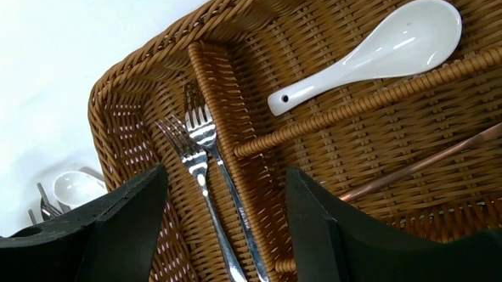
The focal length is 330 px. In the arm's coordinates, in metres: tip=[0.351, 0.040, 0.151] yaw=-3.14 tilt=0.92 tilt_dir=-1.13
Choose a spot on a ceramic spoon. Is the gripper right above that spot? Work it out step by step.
Ceramic spoon: at (418, 36)
Where the gripper would land: (311, 145)
Gap right in the picture ≈ 0.072 m
Gap up in the picture ≈ 0.073 m
Picture right, in the arm's axes = (cos(yaw), sin(yaw)) = (cos(-3.14), sin(-3.14)) = (-1.000, -0.002)
Picture up, in the arm's axes = (-sin(yaw), cos(yaw)) = (0.002, -1.000)
Move = gap right × picture right + gap up × picture up = 0.072 × (-1.000, -0.002) + 0.073 × (0.002, -1.000) = (-0.072, -0.073) m
Target = tip + move = (0.351, 0.040) + (-0.072, -0.073) = (0.279, -0.033) m
Distance to move = √((-0.072)² + (-0.073)²) = 0.103 m
Lined up (within 0.02 m)? 0.103 ≥ 0.02, so no
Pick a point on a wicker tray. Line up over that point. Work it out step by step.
Wicker tray: at (285, 22)
Where the gripper would land: (311, 145)
Gap right in the picture ≈ -0.021 m
Gap up in the picture ≈ 0.096 m
Picture right, in the arm's axes = (cos(yaw), sin(yaw)) = (cos(-3.14), sin(-3.14)) = (-1.000, -0.002)
Picture up, in the arm's axes = (-sin(yaw), cos(yaw)) = (0.002, -1.000)
Move = gap right × picture right + gap up × picture up = -0.021 × (-1.000, -0.002) + 0.096 × (0.002, -1.000) = (0.021, -0.096) m
Target = tip + move = (0.351, 0.040) + (0.021, -0.096) = (0.372, -0.056) m
Distance to move = √(0.021² + (-0.096)²) = 0.098 m
Lined up to begin with (within 0.02 m)? 0.098 ≥ 0.02, so no
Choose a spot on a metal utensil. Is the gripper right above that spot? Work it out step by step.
Metal utensil: at (193, 157)
Where the gripper would land: (311, 145)
Gap right in the picture ≈ -0.106 m
Gap up in the picture ≈ -0.016 m
Picture right, in the arm's axes = (cos(yaw), sin(yaw)) = (cos(-3.14), sin(-3.14)) = (-1.000, -0.002)
Picture up, in the arm's axes = (-sin(yaw), cos(yaw)) = (0.002, -1.000)
Move = gap right × picture right + gap up × picture up = -0.106 × (-1.000, -0.002) + (-0.016) × (0.002, -1.000) = (0.106, 0.016) m
Target = tip + move = (0.351, 0.040) + (0.106, 0.016) = (0.457, 0.056) m
Distance to move = √(0.106² + 0.016²) = 0.107 m
Lined up (within 0.02 m)? 0.107 ≥ 0.02, so no
